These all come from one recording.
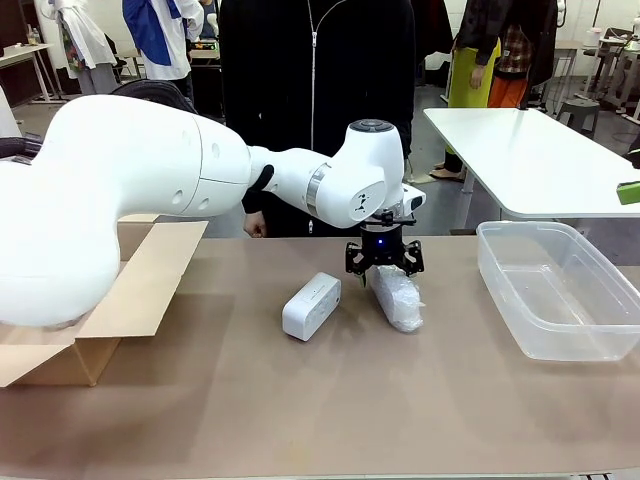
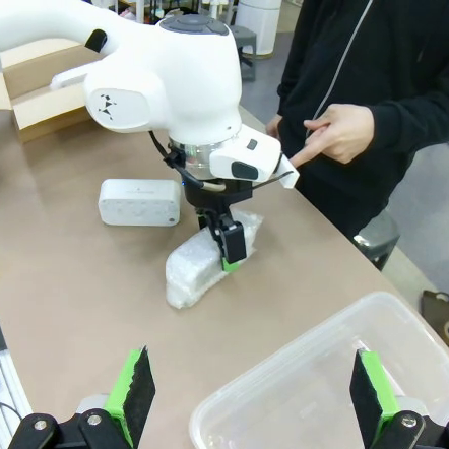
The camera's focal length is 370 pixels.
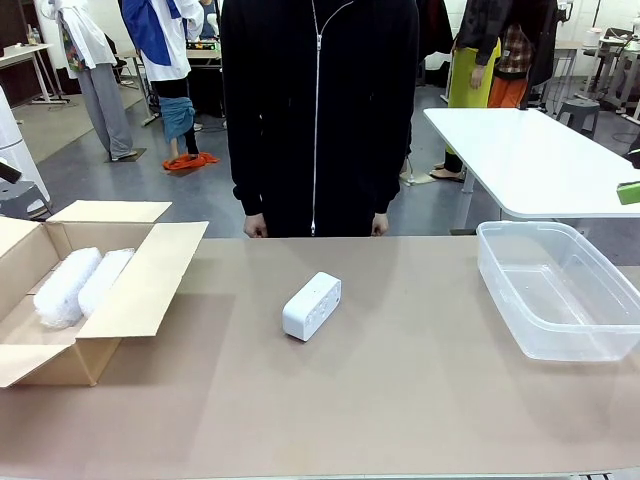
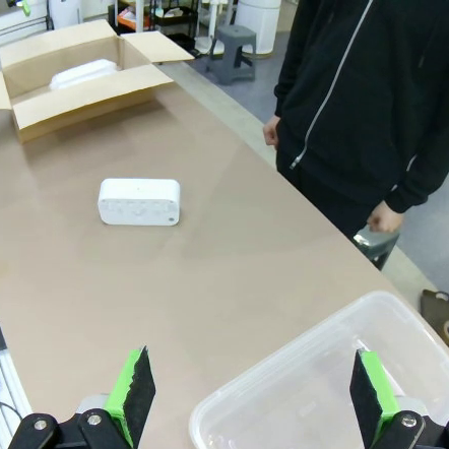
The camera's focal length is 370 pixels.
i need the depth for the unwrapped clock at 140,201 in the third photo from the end 22.8 in
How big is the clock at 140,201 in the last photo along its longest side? 5.4 in
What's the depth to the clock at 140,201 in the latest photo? 22.8 in
